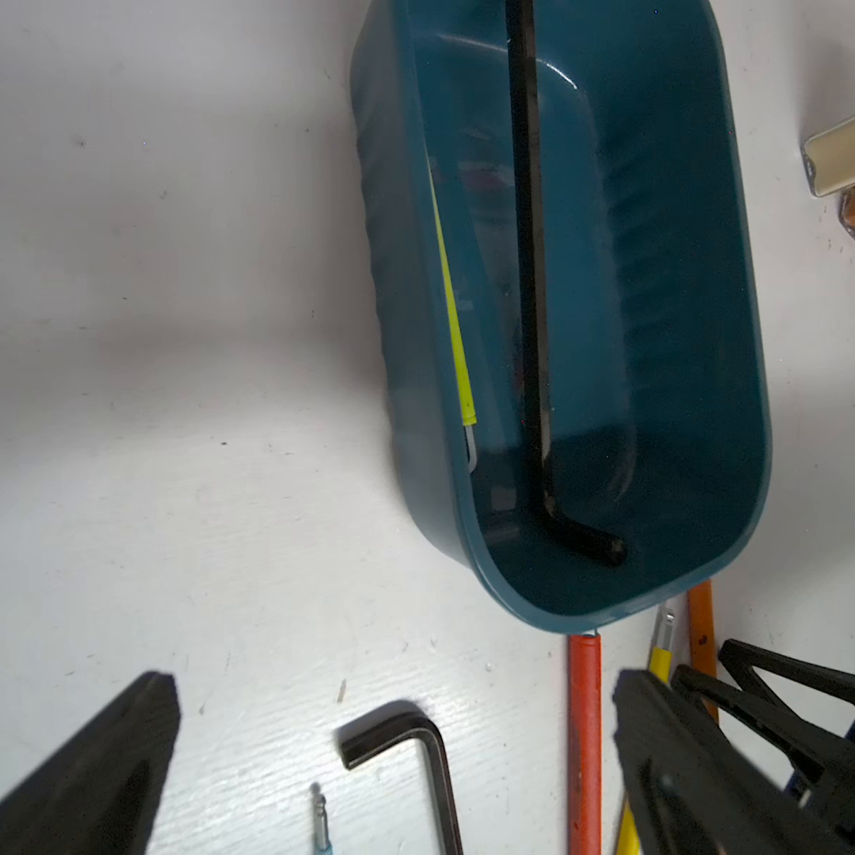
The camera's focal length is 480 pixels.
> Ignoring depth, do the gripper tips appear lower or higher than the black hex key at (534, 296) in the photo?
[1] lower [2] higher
1
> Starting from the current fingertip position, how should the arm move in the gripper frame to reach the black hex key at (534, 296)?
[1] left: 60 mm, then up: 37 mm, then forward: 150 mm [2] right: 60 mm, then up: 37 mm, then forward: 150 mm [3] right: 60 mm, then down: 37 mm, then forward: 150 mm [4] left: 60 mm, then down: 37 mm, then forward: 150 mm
2
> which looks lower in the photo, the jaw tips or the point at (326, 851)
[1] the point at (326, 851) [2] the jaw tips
1
